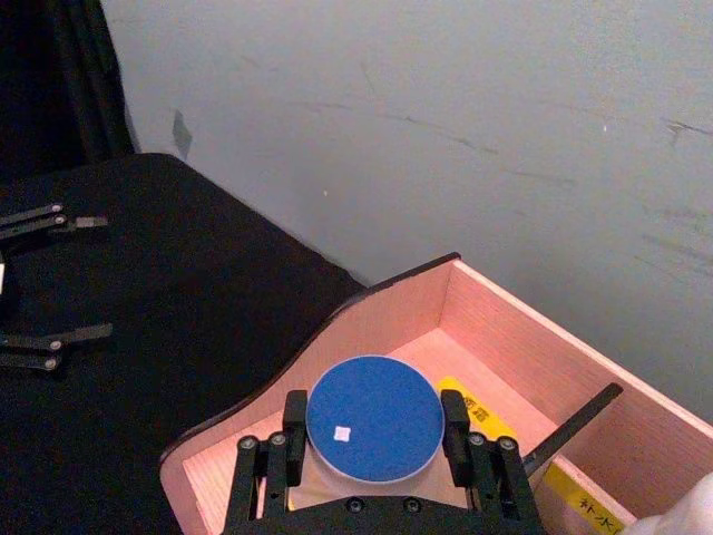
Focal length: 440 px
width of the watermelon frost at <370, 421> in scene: 4.6 centimetres
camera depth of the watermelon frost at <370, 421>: 14.5 centimetres
